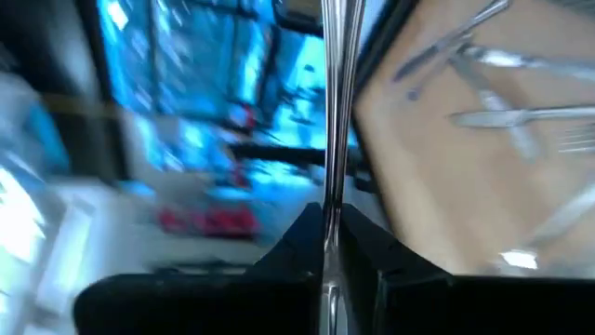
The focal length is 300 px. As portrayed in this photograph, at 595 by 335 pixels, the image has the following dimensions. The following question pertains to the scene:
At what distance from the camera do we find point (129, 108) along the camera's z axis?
7.229ft

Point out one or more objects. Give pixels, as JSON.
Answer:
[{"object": "slim metal handle", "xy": [327, 201]}]

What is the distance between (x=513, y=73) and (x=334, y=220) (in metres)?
0.39

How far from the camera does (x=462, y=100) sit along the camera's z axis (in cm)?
43.8

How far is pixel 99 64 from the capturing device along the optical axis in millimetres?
2046

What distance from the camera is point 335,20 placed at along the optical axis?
82 millimetres

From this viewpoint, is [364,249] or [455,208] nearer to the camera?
[364,249]

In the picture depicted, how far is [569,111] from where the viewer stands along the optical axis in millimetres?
309

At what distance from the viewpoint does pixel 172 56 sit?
2.10m

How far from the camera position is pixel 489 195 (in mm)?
389

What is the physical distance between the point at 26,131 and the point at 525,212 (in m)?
2.74

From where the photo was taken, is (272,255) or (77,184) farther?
(77,184)

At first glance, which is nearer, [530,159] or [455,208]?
[530,159]

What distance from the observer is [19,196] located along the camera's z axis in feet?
6.49

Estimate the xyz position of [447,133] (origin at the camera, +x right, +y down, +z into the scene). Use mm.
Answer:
(228, -58, 463)

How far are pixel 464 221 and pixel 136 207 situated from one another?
2.41 m

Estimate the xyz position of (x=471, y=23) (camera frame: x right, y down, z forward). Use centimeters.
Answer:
(24.7, -21.2, 43.0)

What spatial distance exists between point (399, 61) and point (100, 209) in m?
2.41
